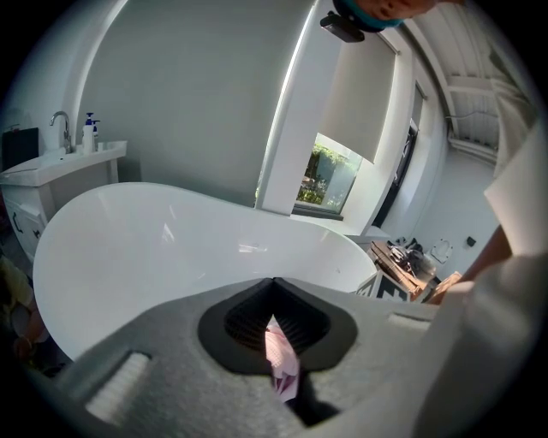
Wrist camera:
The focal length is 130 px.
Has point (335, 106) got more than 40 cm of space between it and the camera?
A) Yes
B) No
A
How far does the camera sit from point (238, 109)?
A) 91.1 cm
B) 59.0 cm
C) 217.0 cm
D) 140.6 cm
B
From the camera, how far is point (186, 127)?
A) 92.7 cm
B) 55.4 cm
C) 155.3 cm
B
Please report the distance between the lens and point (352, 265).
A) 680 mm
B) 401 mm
A
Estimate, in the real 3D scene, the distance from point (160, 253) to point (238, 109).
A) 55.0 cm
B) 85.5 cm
B
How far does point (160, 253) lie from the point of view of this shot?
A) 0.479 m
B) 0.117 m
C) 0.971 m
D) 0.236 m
A
